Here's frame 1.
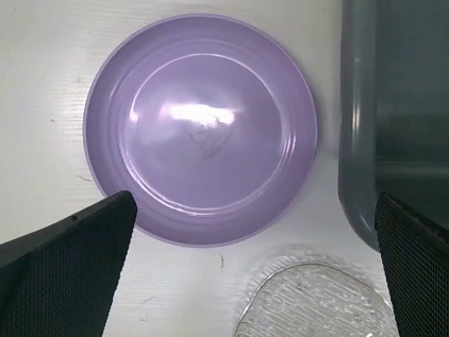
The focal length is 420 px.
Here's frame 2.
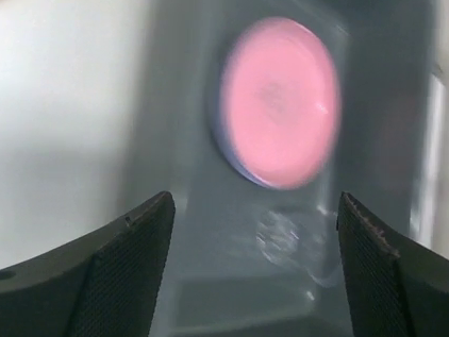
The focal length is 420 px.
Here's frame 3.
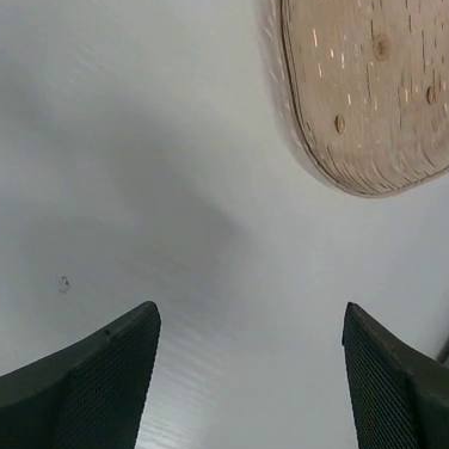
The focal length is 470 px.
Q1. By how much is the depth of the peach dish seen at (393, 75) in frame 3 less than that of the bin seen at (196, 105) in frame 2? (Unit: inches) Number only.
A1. 2.3

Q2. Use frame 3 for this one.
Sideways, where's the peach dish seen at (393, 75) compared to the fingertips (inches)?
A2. 2.8 right

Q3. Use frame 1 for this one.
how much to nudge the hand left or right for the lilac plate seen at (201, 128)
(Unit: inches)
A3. 2.2 left

